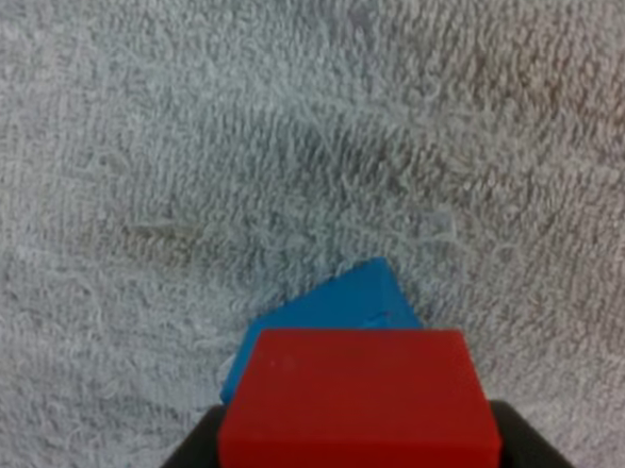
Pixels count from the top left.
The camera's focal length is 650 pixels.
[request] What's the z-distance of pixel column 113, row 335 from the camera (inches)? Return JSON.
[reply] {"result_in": 6}
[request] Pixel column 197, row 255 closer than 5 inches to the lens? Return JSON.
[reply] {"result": false}
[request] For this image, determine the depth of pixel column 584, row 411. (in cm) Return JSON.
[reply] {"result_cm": 17}
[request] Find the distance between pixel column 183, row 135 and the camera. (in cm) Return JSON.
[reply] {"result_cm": 15}
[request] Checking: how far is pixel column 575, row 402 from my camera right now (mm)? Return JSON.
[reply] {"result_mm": 170}
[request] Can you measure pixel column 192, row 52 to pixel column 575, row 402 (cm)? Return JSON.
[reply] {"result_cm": 13}
